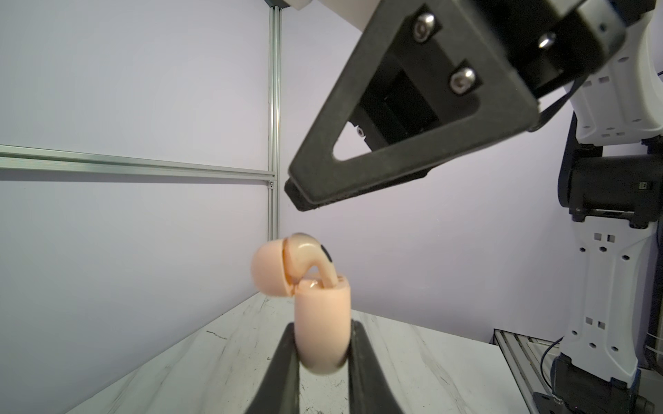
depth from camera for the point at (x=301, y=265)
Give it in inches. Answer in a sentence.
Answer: Along the camera's viewing axis, the point at (x=301, y=265) is 3.4 inches out.
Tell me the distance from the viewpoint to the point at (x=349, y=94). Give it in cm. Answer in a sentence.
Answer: The estimated depth of the point at (x=349, y=94) from the camera is 7.9 centimeters.
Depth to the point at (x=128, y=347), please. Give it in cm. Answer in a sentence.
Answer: The range from the camera to the point at (x=128, y=347) is 47.9 centimeters.
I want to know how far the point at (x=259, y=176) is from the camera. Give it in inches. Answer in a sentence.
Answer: Along the camera's viewing axis, the point at (x=259, y=176) is 31.2 inches out.
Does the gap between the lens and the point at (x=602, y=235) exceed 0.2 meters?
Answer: yes
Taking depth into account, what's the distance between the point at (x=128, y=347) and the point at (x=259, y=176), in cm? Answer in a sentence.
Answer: The point at (x=128, y=347) and the point at (x=259, y=176) sit about 51.3 centimeters from each other.
